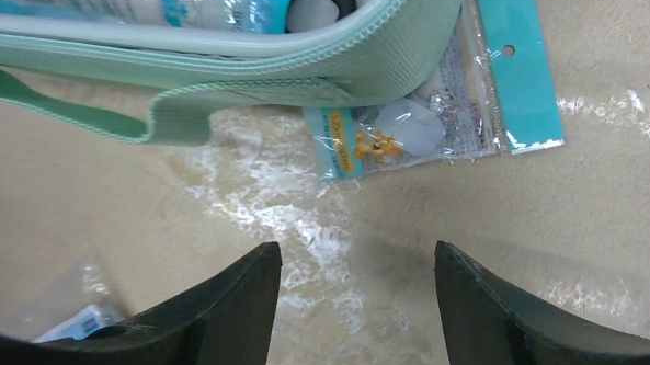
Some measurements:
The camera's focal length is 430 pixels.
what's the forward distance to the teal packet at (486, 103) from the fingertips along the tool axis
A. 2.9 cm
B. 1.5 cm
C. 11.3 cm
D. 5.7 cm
D

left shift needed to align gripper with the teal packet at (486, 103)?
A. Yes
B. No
B

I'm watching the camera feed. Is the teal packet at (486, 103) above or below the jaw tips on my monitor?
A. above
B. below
A

